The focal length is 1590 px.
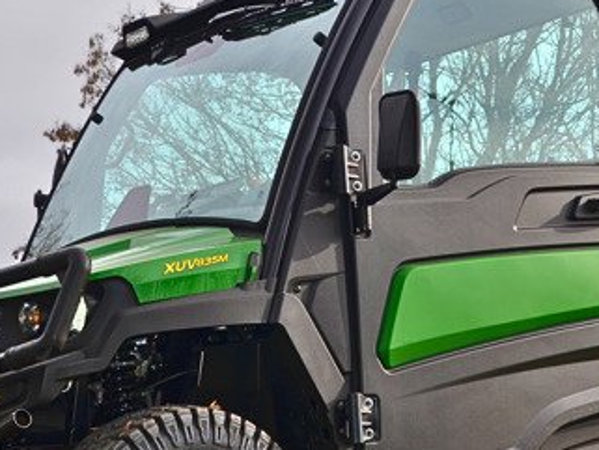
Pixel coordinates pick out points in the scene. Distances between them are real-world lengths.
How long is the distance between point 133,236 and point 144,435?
1098 mm

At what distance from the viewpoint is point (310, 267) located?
19.5ft

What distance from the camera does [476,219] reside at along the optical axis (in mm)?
6317

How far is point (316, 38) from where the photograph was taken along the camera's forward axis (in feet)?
20.7

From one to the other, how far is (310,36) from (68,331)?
1.61m

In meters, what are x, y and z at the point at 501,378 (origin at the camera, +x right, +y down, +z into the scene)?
(0.81, 0.62, 6.36)

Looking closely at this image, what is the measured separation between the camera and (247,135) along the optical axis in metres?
6.37

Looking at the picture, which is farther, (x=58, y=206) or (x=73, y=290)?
(x=58, y=206)

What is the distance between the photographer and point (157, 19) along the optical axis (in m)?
7.32

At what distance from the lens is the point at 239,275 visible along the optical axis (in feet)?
19.1

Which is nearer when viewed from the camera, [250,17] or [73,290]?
[73,290]

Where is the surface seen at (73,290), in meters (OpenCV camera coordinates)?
(-0.78, 0.23, 5.53)

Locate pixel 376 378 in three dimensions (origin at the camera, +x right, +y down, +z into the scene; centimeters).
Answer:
(29, 58, 603)

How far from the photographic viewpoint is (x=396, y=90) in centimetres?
635

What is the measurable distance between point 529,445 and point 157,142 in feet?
6.77

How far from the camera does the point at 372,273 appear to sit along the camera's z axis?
19.8 feet

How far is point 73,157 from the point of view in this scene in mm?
7486

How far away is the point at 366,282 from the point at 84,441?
47.7 inches

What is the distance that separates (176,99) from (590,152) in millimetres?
1822

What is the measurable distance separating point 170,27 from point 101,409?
6.51ft

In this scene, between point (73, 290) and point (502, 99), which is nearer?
point (73, 290)
